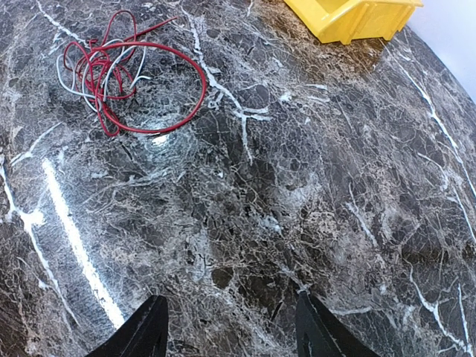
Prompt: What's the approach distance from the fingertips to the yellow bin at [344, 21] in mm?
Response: 212 millimetres

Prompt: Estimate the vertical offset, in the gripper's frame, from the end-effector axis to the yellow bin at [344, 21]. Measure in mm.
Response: 145 millimetres up

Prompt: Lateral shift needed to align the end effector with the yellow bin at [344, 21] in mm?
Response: 122 millimetres to the right

